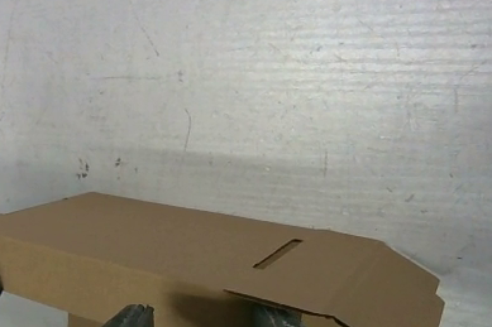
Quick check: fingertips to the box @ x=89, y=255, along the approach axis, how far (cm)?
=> 2.5 cm
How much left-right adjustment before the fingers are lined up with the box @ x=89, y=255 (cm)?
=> left: 3.8 cm
